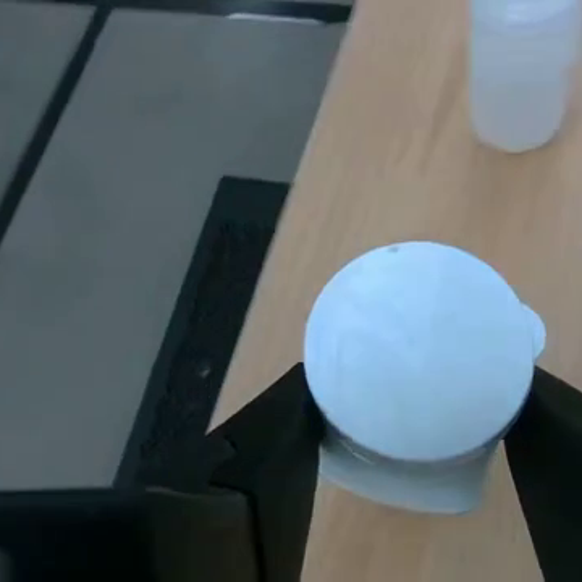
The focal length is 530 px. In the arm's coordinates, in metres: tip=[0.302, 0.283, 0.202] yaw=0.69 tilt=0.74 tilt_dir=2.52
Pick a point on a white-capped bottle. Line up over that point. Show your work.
White-capped bottle: at (419, 350)
Where the gripper would land: (406, 387)
Gap right in the picture ≈ 0.006 m
Gap up in the picture ≈ 0.001 m
Picture right, in the arm's axes = (cos(yaw), sin(yaw)) = (cos(0.69), sin(0.69)) = (0.771, 0.637)
Picture up, in the arm's axes = (-sin(yaw), cos(yaw)) = (-0.637, 0.771)
Move = gap right * picture right + gap up * picture up = 0.006 * (0.771, 0.637) + 0.001 * (-0.637, 0.771) = (0.004, 0.005) m
Goal = tip + move = (0.302, 0.283) + (0.004, 0.005) = (0.306, 0.288) m
Distance to move = sqrt(0.004^2 + 0.005^2) = 0.006 m
Lined up already (within 0.02 m)? 0.006 < 0.02, so yes
